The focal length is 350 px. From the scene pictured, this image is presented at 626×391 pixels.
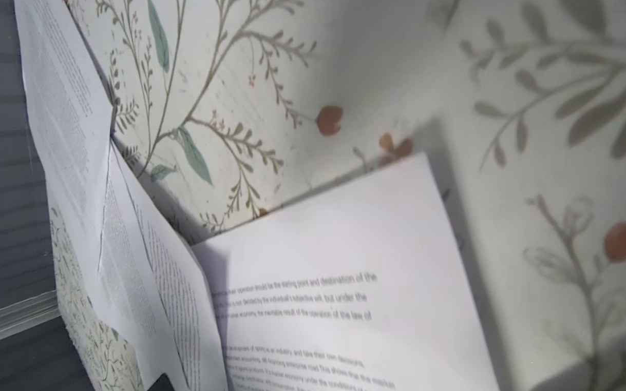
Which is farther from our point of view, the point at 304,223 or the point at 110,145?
the point at 110,145

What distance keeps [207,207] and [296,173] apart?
78mm

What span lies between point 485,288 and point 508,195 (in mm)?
25

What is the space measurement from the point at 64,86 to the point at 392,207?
1.058 feet

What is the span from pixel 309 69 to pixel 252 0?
0.03m

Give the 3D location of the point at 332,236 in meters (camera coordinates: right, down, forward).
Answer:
(0.007, 0.014, 0.125)

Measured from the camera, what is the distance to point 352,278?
0.12 metres

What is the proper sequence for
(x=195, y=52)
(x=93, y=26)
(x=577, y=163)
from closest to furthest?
(x=577, y=163), (x=195, y=52), (x=93, y=26)

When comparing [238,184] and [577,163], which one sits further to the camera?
[238,184]

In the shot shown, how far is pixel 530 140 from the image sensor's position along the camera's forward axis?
7.2cm

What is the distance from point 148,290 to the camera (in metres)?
0.30

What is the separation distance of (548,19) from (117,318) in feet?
1.58

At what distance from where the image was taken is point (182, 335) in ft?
0.88

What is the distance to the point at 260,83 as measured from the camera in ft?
0.44

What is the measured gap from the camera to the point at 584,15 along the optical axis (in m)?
0.06

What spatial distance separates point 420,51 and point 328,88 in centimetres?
3.3

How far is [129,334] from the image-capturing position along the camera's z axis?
0.40 metres

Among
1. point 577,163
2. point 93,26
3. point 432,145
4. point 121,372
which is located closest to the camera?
point 577,163

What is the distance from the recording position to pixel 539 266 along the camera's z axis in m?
0.07

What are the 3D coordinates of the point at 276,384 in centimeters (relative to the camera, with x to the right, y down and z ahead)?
(-1.9, 9.7, 18.3)

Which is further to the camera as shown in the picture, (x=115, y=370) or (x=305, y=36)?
(x=115, y=370)

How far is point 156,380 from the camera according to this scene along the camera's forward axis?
0.36 metres

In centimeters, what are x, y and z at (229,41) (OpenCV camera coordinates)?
(-3.1, -5.5, 14.3)
